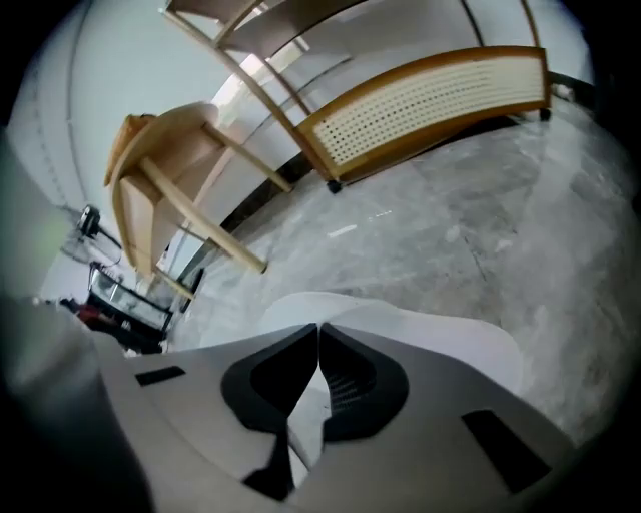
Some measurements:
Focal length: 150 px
Is the spot at (382,147) at a shallower depth than the spot at (273,152)? (Y/N)
Answer: Y
Would you say the spot at (255,150) is behind the spot at (331,289), depth-wise, from the camera's view? (Y/N)
Answer: Y
Along the viewing direction, how far away is the spot at (251,202)?
Answer: 76.6 centimeters
What's the camera depth reading for the spot at (328,145)?
Answer: 28.0 centimeters
Please estimate how far the spot at (382,147) lies from the spot at (251,202).
Answer: 71.0 centimeters
what depth is the spot at (269,299) at
Answer: 31.8 centimeters
How far is the spot at (269,299) located from the spot at (328,145)?
Answer: 35.2 centimeters
Give an estimate of the distance between the spot at (255,150) and the spot at (273,152).
Answer: 7.9 centimeters
